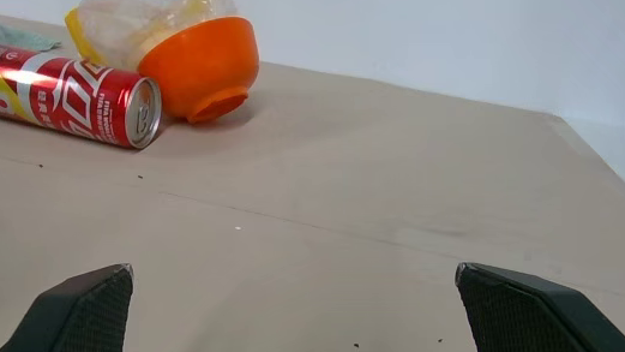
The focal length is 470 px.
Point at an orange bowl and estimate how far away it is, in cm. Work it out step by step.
Position in the image: (200, 67)
Edge pixels: (185, 29), (227, 113)
Size in pixels = sqrt((227 - 185)^2 + (113 - 29)^2) = 94 px
Actual size ≈ 7.7 cm
Depth = focal length * actual size / size in pixels = 470 * 7.7 / 94 = 38.5 cm
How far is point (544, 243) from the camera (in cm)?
29.2
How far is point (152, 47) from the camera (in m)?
0.36
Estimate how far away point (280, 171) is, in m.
0.34
